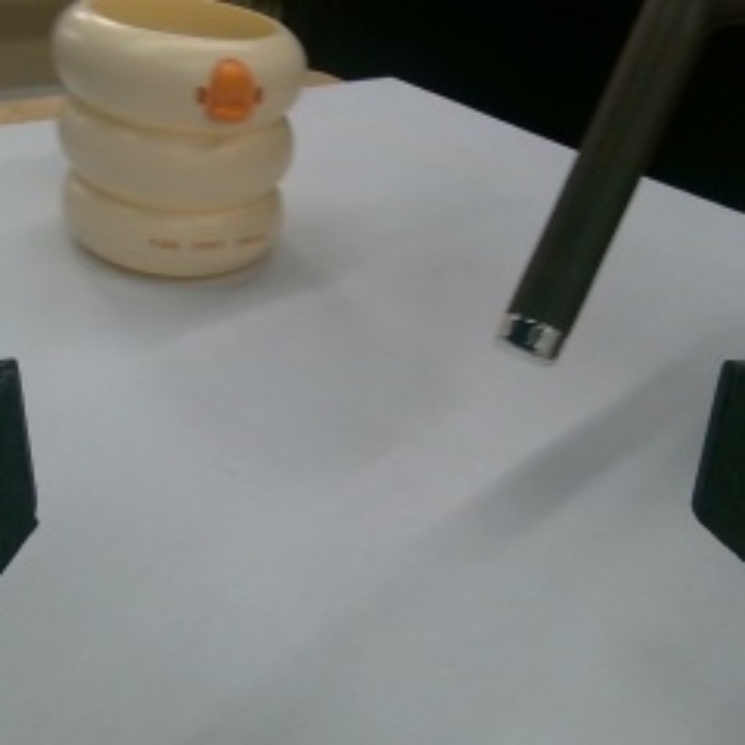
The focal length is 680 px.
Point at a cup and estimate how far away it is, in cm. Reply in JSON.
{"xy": [178, 69], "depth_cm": 24.4}
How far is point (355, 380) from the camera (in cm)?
26.6
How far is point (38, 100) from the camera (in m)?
0.520
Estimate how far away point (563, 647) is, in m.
0.185
